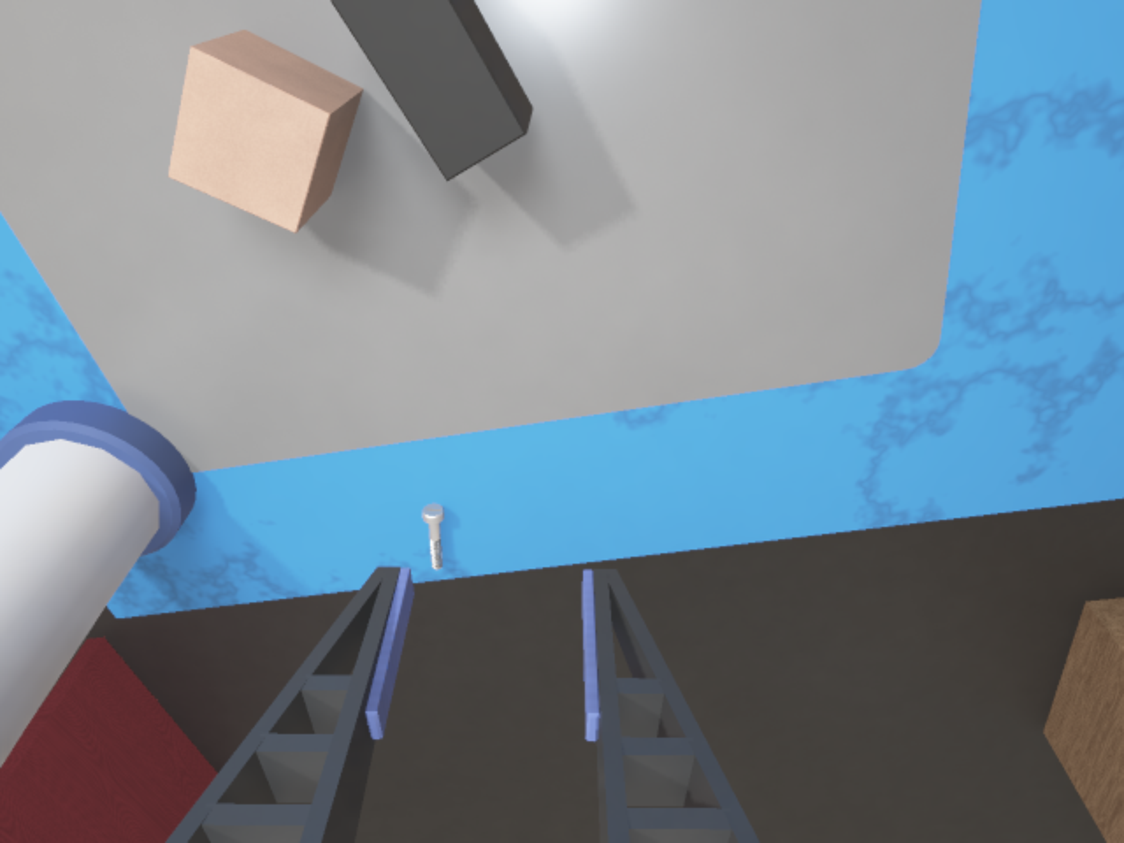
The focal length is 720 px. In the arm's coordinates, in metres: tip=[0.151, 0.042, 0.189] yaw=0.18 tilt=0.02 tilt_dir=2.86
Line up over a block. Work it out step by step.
Block: pixel (262, 129)
Spot straight below the gripper: (543, 212)
Error right in the image ≈ -0.090 m
Error up in the image ≈ 0.040 m
Image right, in the arm's axes = (cos(yaw), sin(yaw)) = (cos(0.18), sin(0.18)) = (0.984, 0.179)
Image up, in the arm's axes = (-sin(yaw), cos(yaw)) = (-0.179, 0.984)
Move = error right × image right + error up × image up = -0.090 × (0.984, 0.179) + 0.040 × (-0.179, 0.984) = (-0.096, 0.023) m
Target = tip + move = (0.151, 0.042) + (-0.096, 0.023) = (0.055, 0.065) m
Length of the move = √((-0.096)² + 0.023²) = 0.099 m
Lined up already (within 0.02 m)? 0.099 ≥ 0.02, so no
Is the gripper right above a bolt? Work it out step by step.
Bolt: pixel (434, 531)
Spot straight below the gripper: (543, 212)
Error right in the image ≈ -0.057 m
Error up in the image ≈ -0.172 m
Image right, in the arm's axes = (cos(yaw), sin(yaw)) = (cos(0.18), sin(0.18)) = (0.984, 0.179)
Image up, in the arm's axes = (-sin(yaw), cos(yaw)) = (-0.179, 0.984)
Move = error right × image right + error up × image up = -0.057 × (0.984, 0.179) + (-0.172) × (-0.179, 0.984) = (-0.025, -0.179) m
Target = tip + move = (0.151, 0.042) + (-0.025, -0.179) = (0.126, -0.137) m
Length of the move = √((-0.025)² + (-0.179)²) = 0.181 m
Lined up (within 0.02 m)? 0.181 ≥ 0.02, so no
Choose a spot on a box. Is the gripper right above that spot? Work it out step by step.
Box: pixel (443, 76)
Spot straight below the gripper: (543, 212)
Error right in the image ≈ -0.030 m
Error up in the image ≈ 0.056 m
Image right, in the arm's axes = (cos(yaw), sin(yaw)) = (cos(0.18), sin(0.18)) = (0.984, 0.179)
Image up, in the arm's axes = (-sin(yaw), cos(yaw)) = (-0.179, 0.984)
Move = error right × image right + error up × image up = -0.030 × (0.984, 0.179) + 0.056 × (-0.179, 0.984) = (-0.040, 0.050) m
Target = tip + move = (0.151, 0.042) + (-0.040, 0.050) = (0.111, 0.092) m
Length of the move = √((-0.040)² + 0.050²) = 0.064 m
Lined up (within 0.02 m)? 0.064 ≥ 0.02, so no
